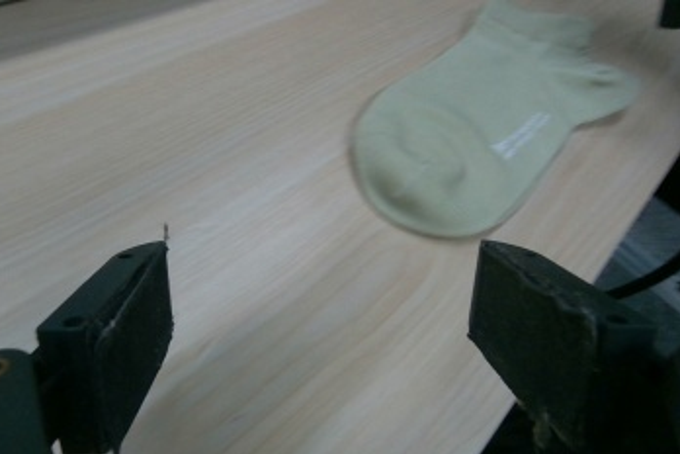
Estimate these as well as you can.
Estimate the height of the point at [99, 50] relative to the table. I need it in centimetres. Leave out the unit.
0.0
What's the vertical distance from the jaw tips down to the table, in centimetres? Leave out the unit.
3.5
